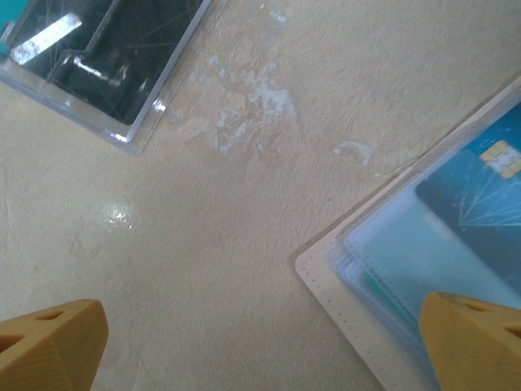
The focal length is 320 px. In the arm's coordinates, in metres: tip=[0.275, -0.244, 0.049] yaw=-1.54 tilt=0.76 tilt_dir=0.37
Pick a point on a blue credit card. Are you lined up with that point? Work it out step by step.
Blue credit card: at (473, 191)
Going straight down, the gripper lands at: (285, 301)
Gap right in the picture ≈ 0.066 m
Gap up in the picture ≈ 0.037 m
Picture right, in the arm's axes = (cos(yaw), sin(yaw)) = (cos(-1.54), sin(-1.54)) = (0.031, -1.000)
Picture up, in the arm's axes = (-sin(yaw), cos(yaw)) = (1.000, 0.031)
Move = gap right × picture right + gap up × picture up = 0.066 × (0.031, -1.000) + 0.037 × (1.000, 0.031) = (0.039, -0.065) m
Target = tip + move = (0.275, -0.244) + (0.039, -0.065) = (0.314, -0.309) m
Distance to move = √(0.039² + (-0.065)²) = 0.076 m
Lined up (within 0.02 m)? 0.076 ≥ 0.02, so no
